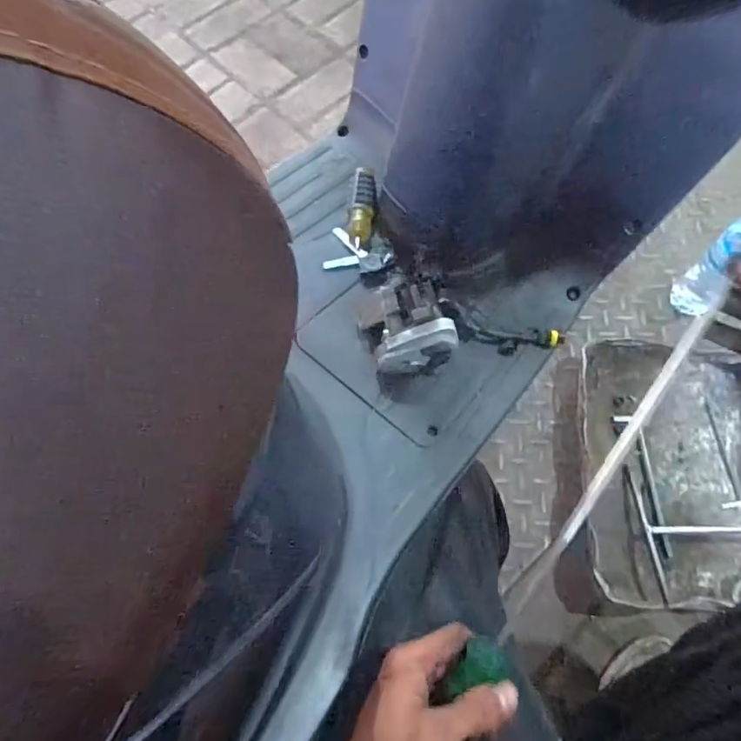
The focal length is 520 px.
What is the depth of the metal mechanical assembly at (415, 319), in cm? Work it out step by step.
Endpoints: (392, 278), (432, 367)
Actual size ≈ 9.4 cm
Size in the image = √((432 - 392)² + (367 - 278)²) = 98 px
Distance = focal length × actual size / size in the image = 520 × 9.4 / 98 = 49.9 cm
